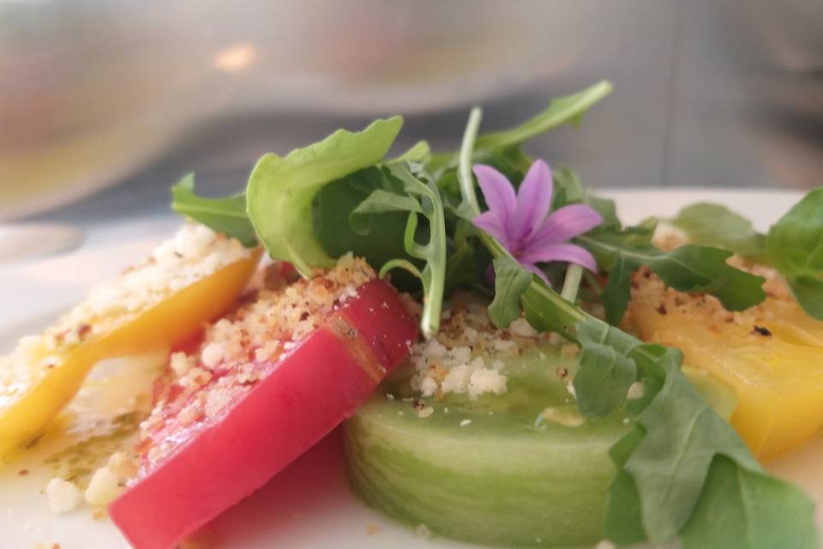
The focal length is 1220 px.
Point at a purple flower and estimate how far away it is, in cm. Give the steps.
Position in the image: (533, 219)
Opposite edges: (475, 174), (595, 263)
Size in the image = sqrt((595 - 475)^2 + (263 - 174)^2) = 149 px
True size ≈ 2.6 cm
Depth = focal length * true size / size in the image = 1220 * 2.6 / 149 = 21.3 cm
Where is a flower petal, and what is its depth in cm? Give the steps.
Position in the image: (531, 202)
Opposite edges: (519, 242), (544, 162)
Size in the image = sqrt((544 - 519)^2 + (242 - 162)^2) = 84 px
True size ≈ 1.4 cm
Depth = focal length * true size / size in the image = 1220 * 1.4 / 84 = 20.3 cm
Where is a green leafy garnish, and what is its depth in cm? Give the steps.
Position in the image: (669, 270)
Opposite edges: (577, 239), (760, 286)
Size in the image = sqrt((760 - 577)^2 + (286 - 239)^2) = 189 px
True size ≈ 3.1 cm
Depth = focal length * true size / size in the image = 1220 * 3.1 / 189 = 20.0 cm
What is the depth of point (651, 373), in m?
0.171
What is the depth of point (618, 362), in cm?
16.8
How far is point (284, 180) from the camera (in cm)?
18.9
